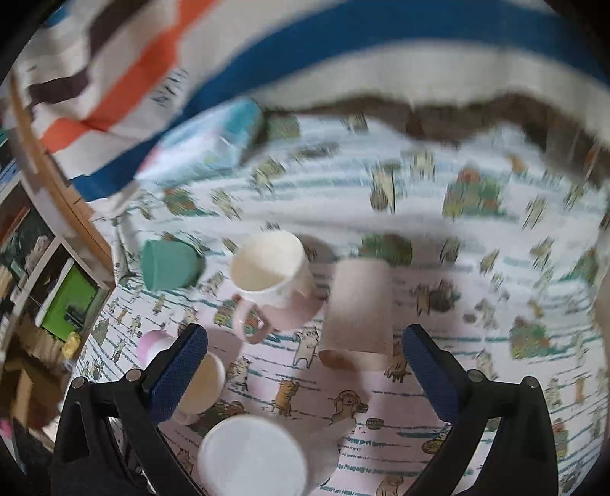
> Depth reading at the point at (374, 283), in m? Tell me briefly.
Maybe 0.217 meters.
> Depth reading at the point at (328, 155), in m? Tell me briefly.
Maybe 0.230 meters.
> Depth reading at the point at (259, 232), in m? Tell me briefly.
Maybe 0.321 meters.
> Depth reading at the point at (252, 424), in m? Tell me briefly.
Maybe 0.115 meters.
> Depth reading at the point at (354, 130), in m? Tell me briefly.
Maybe 0.258 meters.
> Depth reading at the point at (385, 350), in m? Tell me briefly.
Maybe 0.174 meters.
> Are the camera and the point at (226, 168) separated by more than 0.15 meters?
yes
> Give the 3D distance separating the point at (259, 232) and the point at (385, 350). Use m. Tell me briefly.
Somewhere around 0.225 meters.
